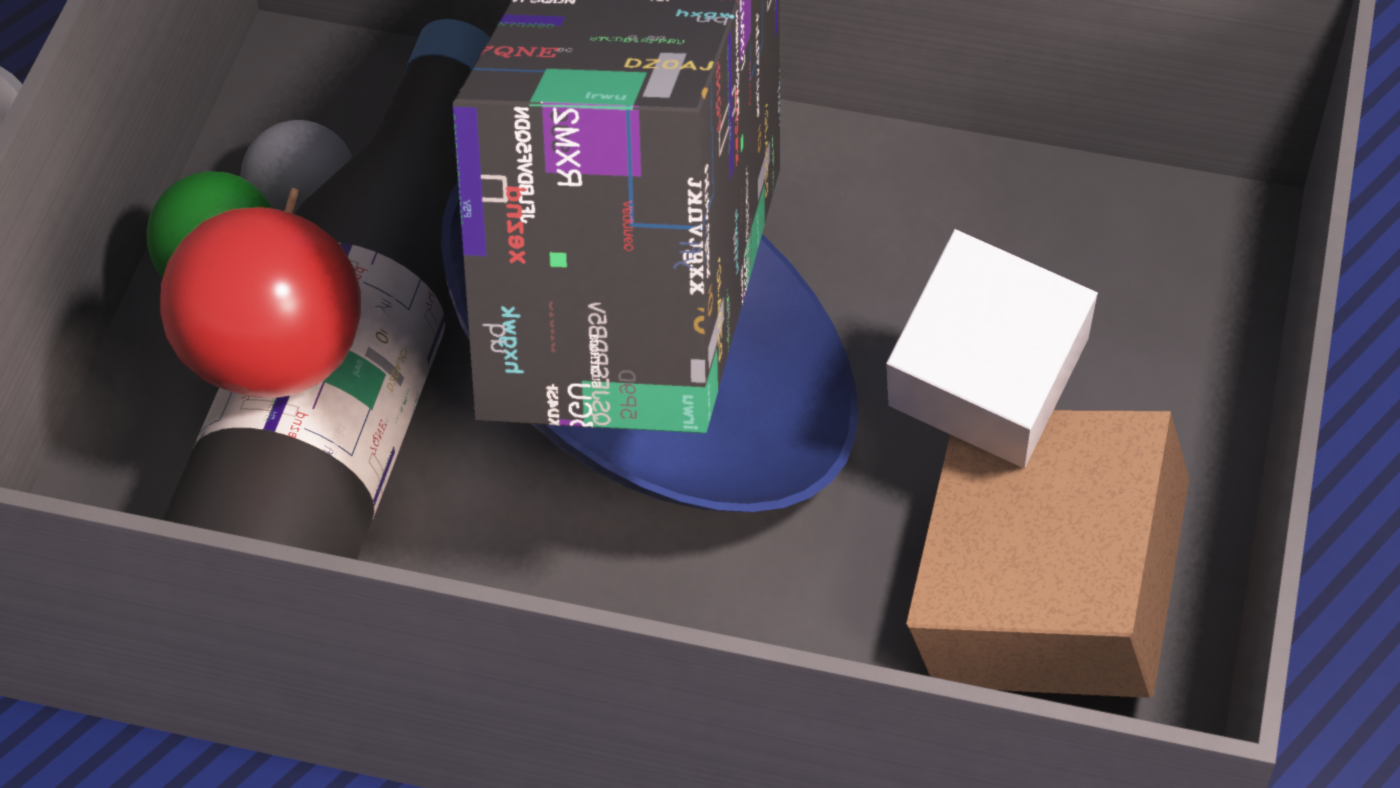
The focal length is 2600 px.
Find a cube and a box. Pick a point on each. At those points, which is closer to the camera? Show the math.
Cube: pixel (989, 348), depth ≈ 76.6 cm
Box: pixel (614, 205), depth ≈ 68.4 cm
Comparison: 68.4 < 76.6
Closer to the camera: box
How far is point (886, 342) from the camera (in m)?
0.88
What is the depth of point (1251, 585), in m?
0.80
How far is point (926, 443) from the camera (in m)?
0.86
